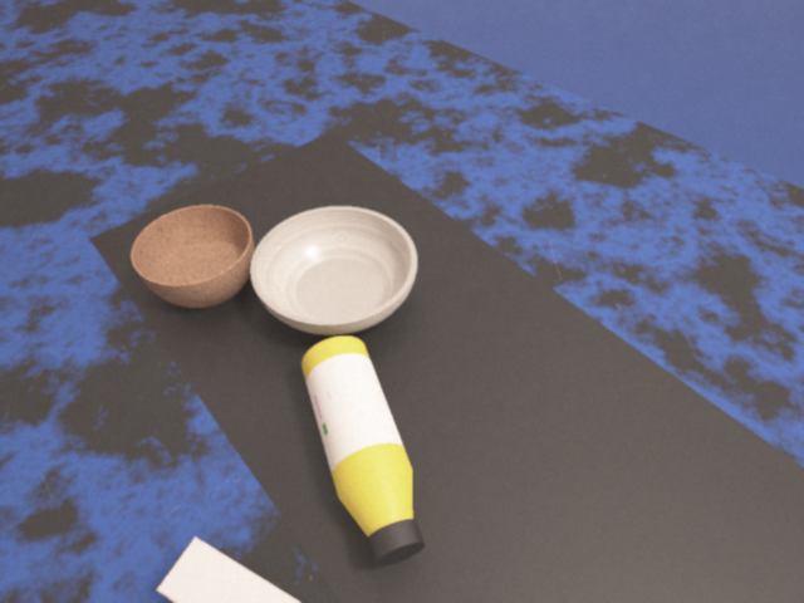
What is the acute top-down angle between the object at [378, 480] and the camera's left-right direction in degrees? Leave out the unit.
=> 70
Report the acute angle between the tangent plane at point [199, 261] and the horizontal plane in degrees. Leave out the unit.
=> 0
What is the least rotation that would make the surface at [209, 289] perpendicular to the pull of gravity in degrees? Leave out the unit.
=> 85
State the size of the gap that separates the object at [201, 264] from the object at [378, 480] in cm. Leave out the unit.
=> 9.9
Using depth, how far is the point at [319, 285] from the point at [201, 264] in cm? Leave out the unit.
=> 10.7
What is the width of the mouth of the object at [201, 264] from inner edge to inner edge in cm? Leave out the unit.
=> 9.0
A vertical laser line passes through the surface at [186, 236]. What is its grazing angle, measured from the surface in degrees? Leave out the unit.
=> 20
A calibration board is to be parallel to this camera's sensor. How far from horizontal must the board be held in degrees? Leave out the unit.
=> 40
